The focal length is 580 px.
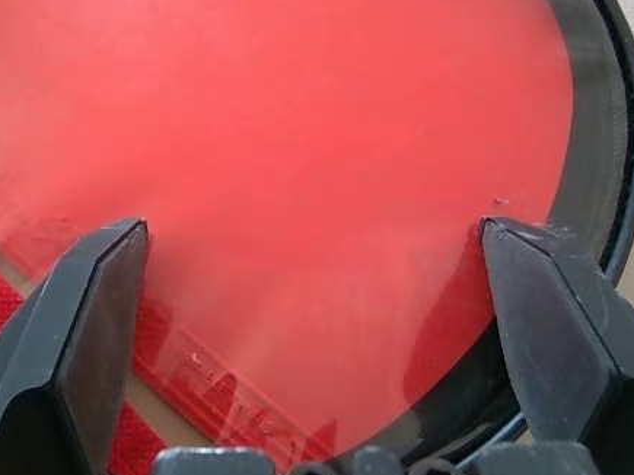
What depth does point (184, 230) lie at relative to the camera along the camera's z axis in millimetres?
126

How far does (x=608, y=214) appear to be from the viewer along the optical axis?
0.130 metres

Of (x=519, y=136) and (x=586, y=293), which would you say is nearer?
(x=586, y=293)

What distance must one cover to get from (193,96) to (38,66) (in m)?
0.040

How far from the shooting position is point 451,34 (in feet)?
0.458

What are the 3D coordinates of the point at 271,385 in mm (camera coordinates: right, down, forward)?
(-10, 31, 120)

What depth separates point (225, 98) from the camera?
5.25 inches

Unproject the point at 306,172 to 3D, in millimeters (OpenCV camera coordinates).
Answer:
(-2, -15, 130)

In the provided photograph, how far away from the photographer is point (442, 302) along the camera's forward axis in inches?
4.91

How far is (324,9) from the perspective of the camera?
140 mm

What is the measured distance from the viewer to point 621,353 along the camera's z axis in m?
0.081

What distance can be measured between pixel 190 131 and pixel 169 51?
0.88 inches

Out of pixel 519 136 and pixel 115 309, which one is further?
pixel 519 136

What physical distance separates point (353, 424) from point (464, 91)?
0.079 meters

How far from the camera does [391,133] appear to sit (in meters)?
0.133

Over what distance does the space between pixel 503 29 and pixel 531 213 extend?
47 millimetres

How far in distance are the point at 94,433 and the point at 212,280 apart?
4.6cm

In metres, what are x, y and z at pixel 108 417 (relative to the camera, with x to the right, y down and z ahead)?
(-0.033, 0.029, 0.091)

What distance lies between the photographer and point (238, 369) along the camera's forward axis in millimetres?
121

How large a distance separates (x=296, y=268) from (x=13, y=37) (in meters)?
0.092
